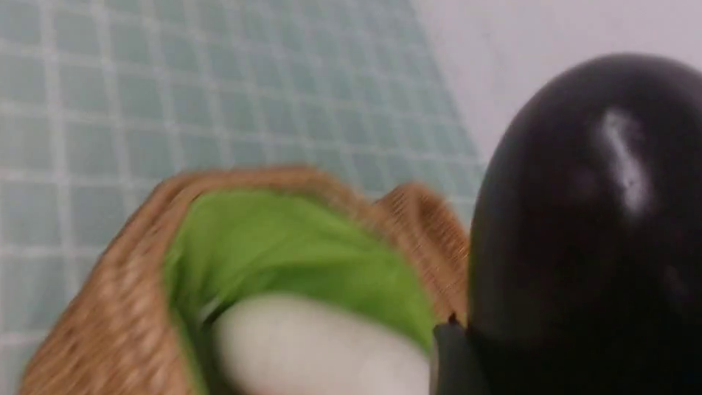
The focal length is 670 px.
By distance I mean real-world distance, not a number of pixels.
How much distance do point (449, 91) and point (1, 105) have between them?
45.6cm

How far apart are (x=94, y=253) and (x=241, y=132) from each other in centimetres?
16.7

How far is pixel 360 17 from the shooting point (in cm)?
72.4

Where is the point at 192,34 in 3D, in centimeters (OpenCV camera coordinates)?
(-13.3, -13.7, 56.1)

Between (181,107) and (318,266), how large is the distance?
0.221 m

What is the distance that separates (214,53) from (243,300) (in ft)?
0.957

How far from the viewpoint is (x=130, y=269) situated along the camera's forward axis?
0.263m

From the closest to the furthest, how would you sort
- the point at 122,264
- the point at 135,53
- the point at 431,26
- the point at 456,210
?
1. the point at 122,264
2. the point at 135,53
3. the point at 456,210
4. the point at 431,26

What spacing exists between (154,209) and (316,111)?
31.6 cm

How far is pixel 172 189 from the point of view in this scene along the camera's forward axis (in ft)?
0.985

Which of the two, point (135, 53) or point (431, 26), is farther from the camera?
point (431, 26)

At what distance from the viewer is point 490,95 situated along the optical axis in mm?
701

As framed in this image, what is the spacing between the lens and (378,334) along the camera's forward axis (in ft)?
1.063

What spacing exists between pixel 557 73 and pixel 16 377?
513 mm

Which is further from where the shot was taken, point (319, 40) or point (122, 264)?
point (319, 40)

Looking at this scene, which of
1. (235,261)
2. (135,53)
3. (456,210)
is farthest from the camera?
(456,210)

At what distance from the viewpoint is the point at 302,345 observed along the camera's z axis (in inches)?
12.38

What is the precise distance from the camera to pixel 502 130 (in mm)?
682

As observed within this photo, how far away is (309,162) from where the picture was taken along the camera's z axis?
548mm

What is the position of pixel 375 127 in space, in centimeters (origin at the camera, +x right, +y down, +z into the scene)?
(2.3, -6.5, 62.5)

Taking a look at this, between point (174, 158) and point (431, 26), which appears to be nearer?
point (174, 158)

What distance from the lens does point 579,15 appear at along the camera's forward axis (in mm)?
619

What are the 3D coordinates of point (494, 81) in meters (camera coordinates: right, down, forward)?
(0.148, -0.120, 0.698)
